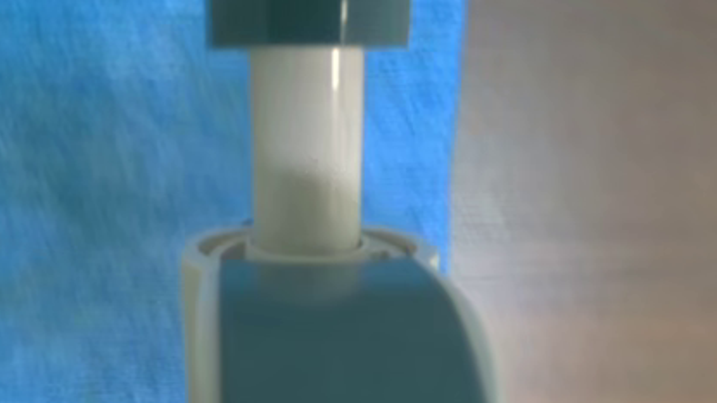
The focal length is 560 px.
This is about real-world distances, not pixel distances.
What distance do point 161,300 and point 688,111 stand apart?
28.3cm

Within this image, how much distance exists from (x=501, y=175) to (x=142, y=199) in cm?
17.9

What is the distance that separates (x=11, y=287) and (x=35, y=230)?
31 millimetres

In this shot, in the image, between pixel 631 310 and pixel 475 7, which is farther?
pixel 631 310

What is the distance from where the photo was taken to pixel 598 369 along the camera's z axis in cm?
31.2

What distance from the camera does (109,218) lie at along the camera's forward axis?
10.21 inches

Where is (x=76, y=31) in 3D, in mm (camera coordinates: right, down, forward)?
(-132, -80, 251)

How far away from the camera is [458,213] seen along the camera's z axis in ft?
0.96

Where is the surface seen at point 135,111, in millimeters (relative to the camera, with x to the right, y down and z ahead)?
(-106, -43, 258)

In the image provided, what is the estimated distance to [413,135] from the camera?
0.28m

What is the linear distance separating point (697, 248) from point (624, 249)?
0.129ft

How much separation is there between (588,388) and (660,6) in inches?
7.80

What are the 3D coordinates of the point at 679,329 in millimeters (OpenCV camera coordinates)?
(169, 69, 318)

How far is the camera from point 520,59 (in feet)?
0.96

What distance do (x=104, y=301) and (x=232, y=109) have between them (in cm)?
11.4

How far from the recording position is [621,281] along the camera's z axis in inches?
12.23

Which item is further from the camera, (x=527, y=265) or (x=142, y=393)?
(x=527, y=265)

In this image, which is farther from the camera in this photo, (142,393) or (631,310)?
(631,310)

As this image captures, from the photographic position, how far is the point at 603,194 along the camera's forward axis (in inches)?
12.02

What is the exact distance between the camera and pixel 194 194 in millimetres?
266

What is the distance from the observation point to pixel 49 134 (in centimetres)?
25.2
